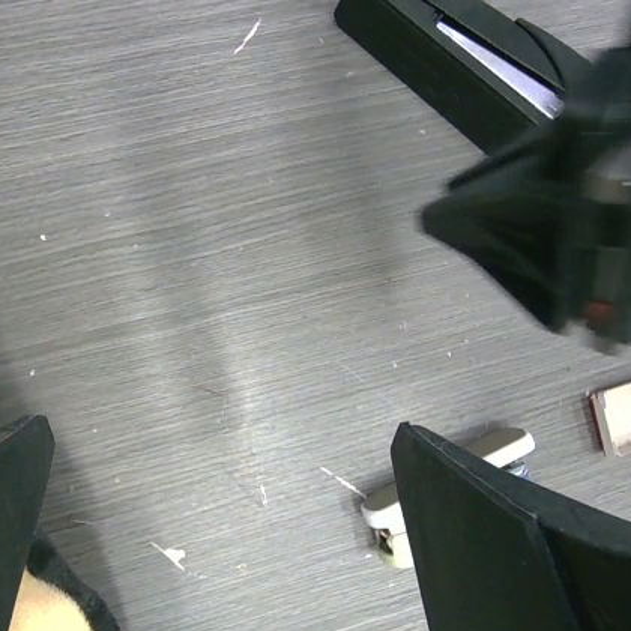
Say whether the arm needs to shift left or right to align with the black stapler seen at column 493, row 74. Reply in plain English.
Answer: The black stapler seen at column 493, row 74? right.
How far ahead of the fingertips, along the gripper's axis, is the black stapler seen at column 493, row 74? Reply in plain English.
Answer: 24.0 cm from the fingertips.
